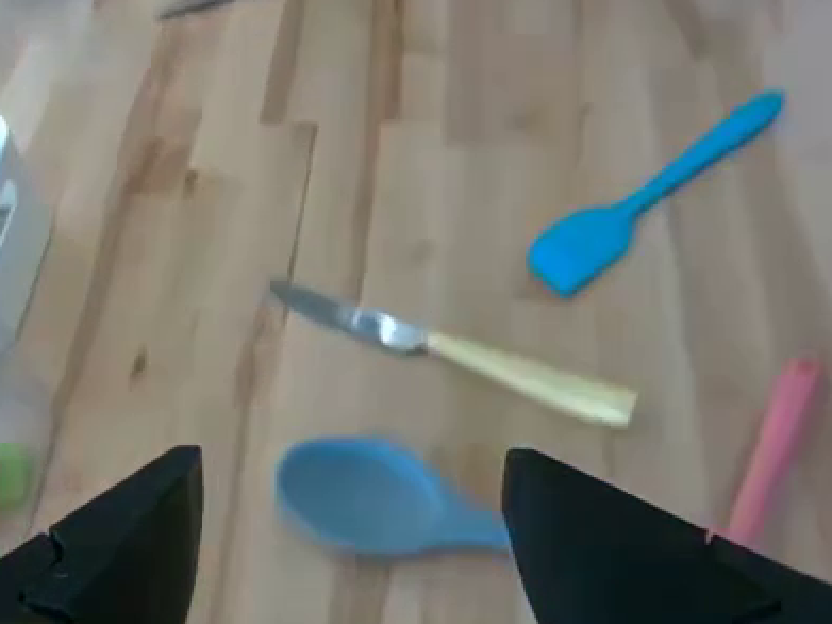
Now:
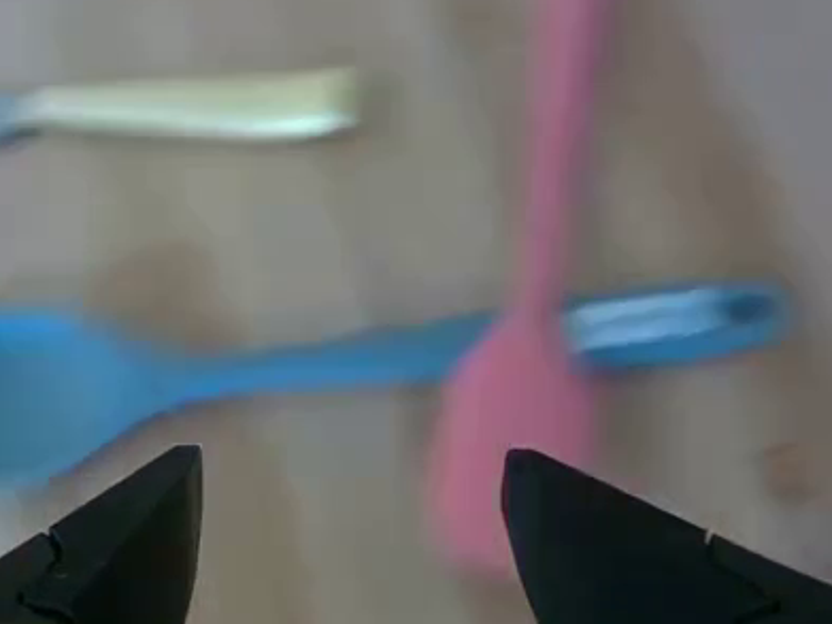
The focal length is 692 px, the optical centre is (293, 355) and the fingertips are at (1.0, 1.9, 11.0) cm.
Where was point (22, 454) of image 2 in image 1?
[361, 534]
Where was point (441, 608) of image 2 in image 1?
out of view
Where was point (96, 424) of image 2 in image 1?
[411, 535]
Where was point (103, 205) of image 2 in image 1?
[454, 410]
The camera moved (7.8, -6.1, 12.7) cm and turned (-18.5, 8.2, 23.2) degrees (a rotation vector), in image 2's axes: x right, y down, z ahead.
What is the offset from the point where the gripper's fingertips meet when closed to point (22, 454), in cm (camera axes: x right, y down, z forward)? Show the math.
Same point in image 1: (361, 534)
Lens distortion: small
Without the rotation = (361, 534) rotated by (18.5, -8.2, -23.2) degrees = (282, 292)
Disparity in x = 282 − 22 = 260 px
Pixels from centre = 282 − 293 = -11 px
Depth = (focal length × move right − pixels from centre × move ahead) / disparity = (692 × 7.8 − (-11) × 12.7) / 260 = (5397.6 − (-139.7)) / 260 = 5537.3 / 260 = 21.3 cm
Right of the camera = (x − centre x) × depth / focal length = (22 − 293) × 21.3 / 692 = -8.3 cm
Down from the camera = (y − centre y) × depth / focal length = (454 − 355) × 21.3 / 692 = 3.0 cm
From the fingertips = (right, down, depth) − fingertips = (-8.3, 3.0, 21.3) − (1.0, 1.9, 11.0) = (-9.3, 1.1, 10.3) cm
Between the fingers? no
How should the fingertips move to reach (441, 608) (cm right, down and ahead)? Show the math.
Same point in image 1: out of view, so can't triangulate
Depth ≈ 20.4 cm
Right of the camera = (x − centre x) × depth / focal length = (441 − 293) × 20.4 / 692 = 4.4 cm
Down from the camera = (y − centre y) × depth / focal length = (608 − 355) × 20.4 / 692 = 7.5 cm
From the fingertips = (right, down, depth) − fingertips = (4.4, 7.5, 20.4) − (1.0, 1.9, 11.0) = (3.4, 5.6, 9.4) cm
Between the fingers? no
